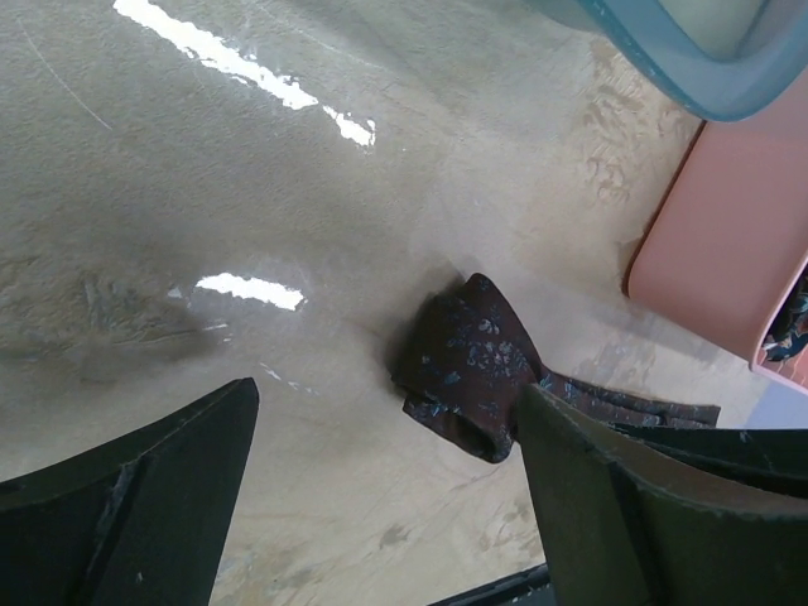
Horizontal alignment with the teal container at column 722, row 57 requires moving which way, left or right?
right
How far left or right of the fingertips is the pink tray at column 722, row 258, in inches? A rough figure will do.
right: 7
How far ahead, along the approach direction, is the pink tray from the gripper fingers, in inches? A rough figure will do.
5
